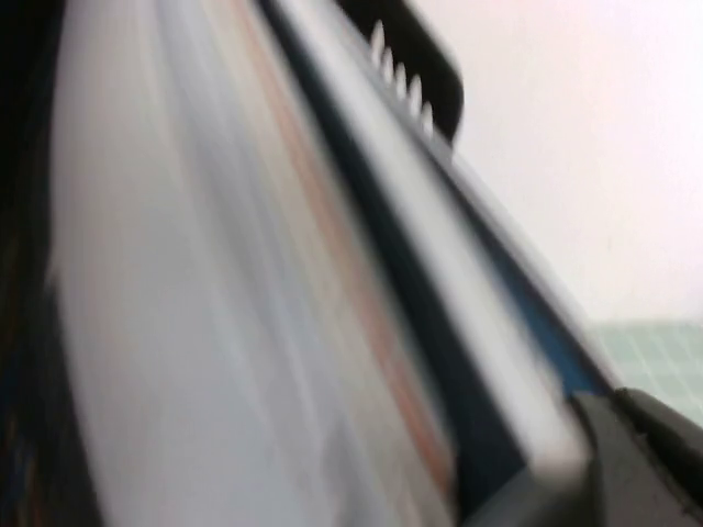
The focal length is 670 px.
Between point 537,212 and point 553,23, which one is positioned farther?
point 537,212

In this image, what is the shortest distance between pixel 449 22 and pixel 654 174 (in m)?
0.27

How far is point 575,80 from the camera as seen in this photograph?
40.7 centimetres

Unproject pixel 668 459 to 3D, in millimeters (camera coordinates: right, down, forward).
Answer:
(43, 26, 92)

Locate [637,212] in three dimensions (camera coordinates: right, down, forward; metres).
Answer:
(0.236, -0.047, 0.560)

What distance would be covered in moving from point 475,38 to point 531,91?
0.214 feet

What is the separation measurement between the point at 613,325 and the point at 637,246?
0.14 metres

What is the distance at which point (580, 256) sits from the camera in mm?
583

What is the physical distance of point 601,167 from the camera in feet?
1.61

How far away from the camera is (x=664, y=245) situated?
625mm

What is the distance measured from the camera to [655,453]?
0.302ft

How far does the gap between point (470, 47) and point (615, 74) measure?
116 millimetres

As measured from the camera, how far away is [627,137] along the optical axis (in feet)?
1.55

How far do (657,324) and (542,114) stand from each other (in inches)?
17.35

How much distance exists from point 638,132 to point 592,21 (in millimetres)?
128

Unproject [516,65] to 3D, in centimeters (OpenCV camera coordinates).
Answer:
(9.1, -11.5, 37.8)

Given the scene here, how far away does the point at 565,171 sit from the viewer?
0.48m

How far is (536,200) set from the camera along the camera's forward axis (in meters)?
0.49

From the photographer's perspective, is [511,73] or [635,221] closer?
[511,73]

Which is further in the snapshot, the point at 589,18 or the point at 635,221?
the point at 635,221

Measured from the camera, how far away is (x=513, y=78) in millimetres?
385
